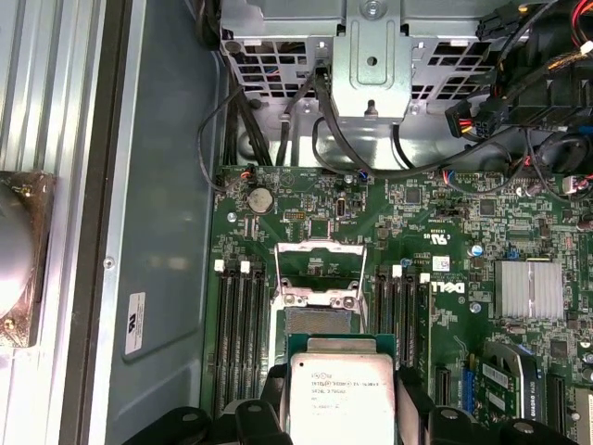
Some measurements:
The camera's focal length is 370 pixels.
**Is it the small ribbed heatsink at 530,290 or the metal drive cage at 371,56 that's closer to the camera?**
The metal drive cage is in front.

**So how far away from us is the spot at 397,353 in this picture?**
Around 28 centimetres.

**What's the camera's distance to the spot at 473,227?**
I'd say 29 centimetres.

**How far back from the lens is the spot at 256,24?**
23 centimetres or so.

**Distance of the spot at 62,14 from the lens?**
Maybe 36 centimetres.

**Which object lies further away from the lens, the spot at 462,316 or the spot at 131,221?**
The spot at 462,316 sits farther back.

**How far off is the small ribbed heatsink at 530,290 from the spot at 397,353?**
11 centimetres or so.

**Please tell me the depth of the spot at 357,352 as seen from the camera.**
15 centimetres, roughly.

